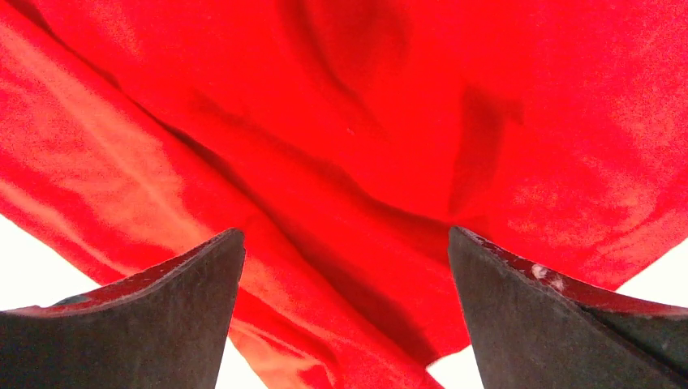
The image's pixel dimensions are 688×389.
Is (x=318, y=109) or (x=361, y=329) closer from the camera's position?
(x=318, y=109)

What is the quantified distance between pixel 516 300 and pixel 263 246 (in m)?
0.13

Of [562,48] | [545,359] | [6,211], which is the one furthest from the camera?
[6,211]

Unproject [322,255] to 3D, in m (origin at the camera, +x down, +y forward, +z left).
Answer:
(0.032, 0.188, 0.013)

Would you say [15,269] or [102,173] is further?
[15,269]

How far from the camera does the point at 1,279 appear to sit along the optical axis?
0.26 m

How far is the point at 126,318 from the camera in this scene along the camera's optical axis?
7.0cm

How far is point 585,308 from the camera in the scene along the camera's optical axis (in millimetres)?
66

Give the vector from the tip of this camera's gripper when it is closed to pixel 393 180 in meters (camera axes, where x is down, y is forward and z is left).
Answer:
(-0.024, 0.013, -0.022)

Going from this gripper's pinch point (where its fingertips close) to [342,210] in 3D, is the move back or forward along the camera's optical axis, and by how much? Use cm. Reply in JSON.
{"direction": "forward", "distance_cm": 2.5}

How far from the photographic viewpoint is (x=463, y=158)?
15.1cm

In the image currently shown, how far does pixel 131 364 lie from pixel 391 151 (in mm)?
120

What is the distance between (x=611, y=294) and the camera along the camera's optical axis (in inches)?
3.11

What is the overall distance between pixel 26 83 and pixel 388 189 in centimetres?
20.4

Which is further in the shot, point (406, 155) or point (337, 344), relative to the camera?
point (337, 344)

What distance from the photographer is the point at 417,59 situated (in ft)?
0.46

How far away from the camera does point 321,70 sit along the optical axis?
149mm

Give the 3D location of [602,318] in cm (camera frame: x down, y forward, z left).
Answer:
(2.2, 6.1, -4.5)

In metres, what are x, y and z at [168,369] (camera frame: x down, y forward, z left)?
(0.043, 0.086, 0.045)

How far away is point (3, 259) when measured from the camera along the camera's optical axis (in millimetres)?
253

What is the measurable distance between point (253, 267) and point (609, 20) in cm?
19.0

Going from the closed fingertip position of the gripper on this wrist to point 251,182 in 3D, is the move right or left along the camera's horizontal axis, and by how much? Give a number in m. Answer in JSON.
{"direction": "left", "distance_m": 0.048}

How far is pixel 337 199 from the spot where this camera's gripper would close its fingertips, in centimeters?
2.8

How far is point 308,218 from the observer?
0.591ft

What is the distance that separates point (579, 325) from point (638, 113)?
0.11 meters

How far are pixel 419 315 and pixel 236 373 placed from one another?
5.51 inches

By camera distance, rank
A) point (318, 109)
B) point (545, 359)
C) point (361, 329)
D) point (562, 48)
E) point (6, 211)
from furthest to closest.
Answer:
point (6, 211) > point (361, 329) > point (318, 109) > point (562, 48) > point (545, 359)
